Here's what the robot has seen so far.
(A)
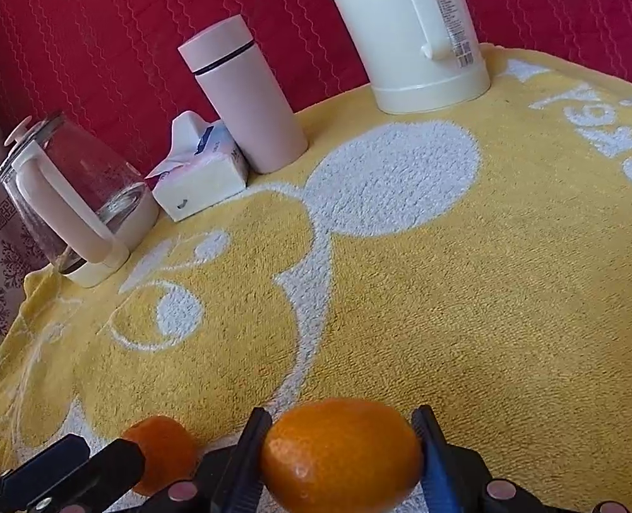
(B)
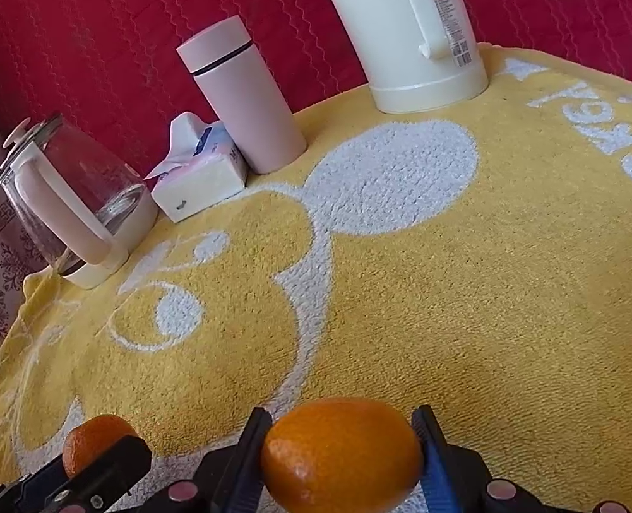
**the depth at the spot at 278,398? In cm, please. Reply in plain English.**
The spot at 278,398 is at a depth of 16.9 centimeters.

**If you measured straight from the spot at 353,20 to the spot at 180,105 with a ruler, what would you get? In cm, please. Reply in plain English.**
A straight line from the spot at 353,20 to the spot at 180,105 would be 50.3 centimeters long.

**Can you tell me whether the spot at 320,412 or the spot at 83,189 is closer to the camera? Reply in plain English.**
In this photo, of the spot at 320,412 and the spot at 83,189, the one closer to the camera is the spot at 320,412.

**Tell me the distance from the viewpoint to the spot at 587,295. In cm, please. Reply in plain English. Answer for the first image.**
Along the camera's viewing axis, the spot at 587,295 is 13.6 centimeters out.

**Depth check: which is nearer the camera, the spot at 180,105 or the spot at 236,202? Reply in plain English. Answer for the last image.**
Comparing how far the spot at 180,105 and the spot at 236,202 are from the camera, the nearer is the spot at 236,202.

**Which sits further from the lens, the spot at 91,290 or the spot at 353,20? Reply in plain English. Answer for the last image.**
Of the spot at 353,20 and the spot at 91,290, the camera is farther from the spot at 91,290.

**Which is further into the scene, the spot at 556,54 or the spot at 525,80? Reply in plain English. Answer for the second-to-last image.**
When the spot at 556,54 and the spot at 525,80 are compared by camera distance, the farther is the spot at 556,54.

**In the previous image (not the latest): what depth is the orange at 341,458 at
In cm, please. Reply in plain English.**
The photo places the orange at 341,458 at a depth of 8.4 centimeters.

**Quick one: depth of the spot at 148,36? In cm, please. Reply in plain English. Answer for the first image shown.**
The distance between the camera and the spot at 148,36 comes out to 65.4 centimeters.

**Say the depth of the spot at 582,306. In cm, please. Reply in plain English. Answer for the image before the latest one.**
The camera sees the spot at 582,306 at a depth of 13.4 centimeters.

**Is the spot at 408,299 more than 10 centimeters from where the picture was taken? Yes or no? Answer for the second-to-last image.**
yes

